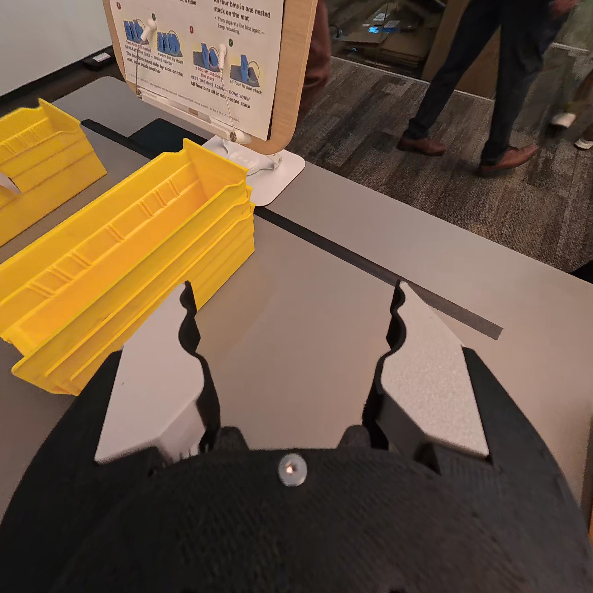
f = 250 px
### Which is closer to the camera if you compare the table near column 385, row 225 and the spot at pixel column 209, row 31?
The spot at pixel column 209, row 31.

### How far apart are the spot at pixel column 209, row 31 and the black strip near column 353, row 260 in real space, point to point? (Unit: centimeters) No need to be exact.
Around 35 cm.

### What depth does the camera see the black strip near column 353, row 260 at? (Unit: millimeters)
Around 420 mm.

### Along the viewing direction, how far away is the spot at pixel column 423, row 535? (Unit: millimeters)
Around 42 mm.

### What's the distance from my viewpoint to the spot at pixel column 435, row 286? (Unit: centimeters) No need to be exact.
Around 40 cm.

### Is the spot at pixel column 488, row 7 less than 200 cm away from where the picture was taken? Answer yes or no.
Yes.

